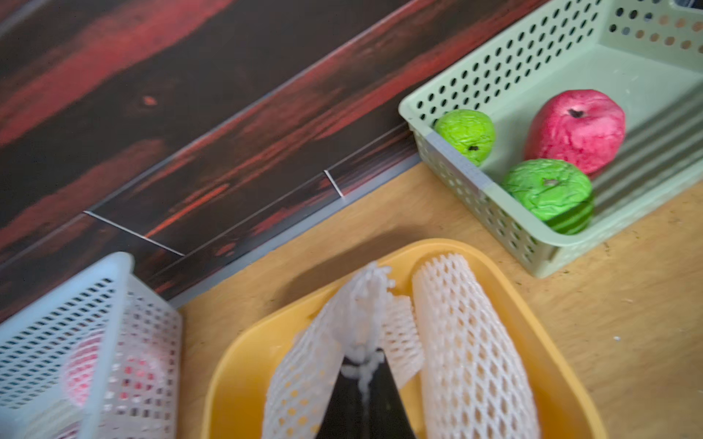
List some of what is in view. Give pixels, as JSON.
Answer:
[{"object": "foam net", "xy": [311, 353]}]

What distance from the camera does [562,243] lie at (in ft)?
0.471

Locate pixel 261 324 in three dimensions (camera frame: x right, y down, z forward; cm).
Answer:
(-8.1, 7.9, 20.2)

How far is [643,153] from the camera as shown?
0.742 ft

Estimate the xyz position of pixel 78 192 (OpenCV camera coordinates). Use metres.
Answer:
(-0.249, -0.025, 0.217)

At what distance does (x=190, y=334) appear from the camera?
0.309 m

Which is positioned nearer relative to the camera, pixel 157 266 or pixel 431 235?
pixel 431 235

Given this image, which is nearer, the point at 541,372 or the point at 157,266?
the point at 541,372

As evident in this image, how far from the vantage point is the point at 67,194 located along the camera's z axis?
21.5 cm

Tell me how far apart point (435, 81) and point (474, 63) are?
0.157 ft

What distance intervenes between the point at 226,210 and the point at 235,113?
0.115 metres

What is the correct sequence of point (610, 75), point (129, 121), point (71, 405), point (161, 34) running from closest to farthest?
1. point (161, 34)
2. point (129, 121)
3. point (71, 405)
4. point (610, 75)

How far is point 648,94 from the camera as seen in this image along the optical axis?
25.0cm

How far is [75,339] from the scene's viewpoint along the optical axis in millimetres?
293

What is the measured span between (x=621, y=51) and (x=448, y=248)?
12.93 inches

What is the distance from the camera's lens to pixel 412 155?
34.0cm

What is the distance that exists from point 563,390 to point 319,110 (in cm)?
27.0

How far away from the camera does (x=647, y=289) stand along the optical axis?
0.182 meters
